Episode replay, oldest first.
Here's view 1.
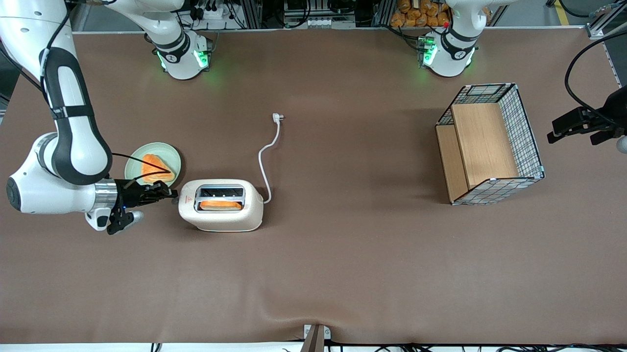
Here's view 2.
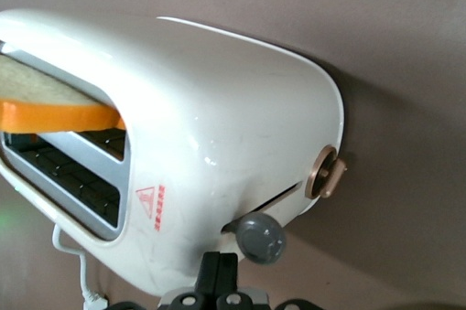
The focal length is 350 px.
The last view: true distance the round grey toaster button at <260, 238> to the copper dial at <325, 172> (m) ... 0.103
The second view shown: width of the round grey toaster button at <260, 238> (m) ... 0.023
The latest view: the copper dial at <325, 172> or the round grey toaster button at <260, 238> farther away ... copper dial
